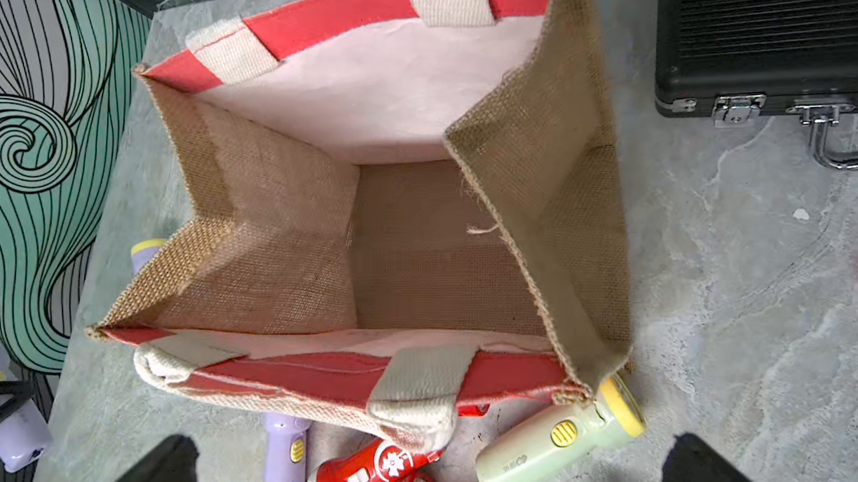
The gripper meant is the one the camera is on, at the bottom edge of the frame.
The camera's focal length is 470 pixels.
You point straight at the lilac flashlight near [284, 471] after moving 12.3 cm left and 31.1 cm down.
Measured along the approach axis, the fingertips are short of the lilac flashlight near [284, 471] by 21.3 cm.
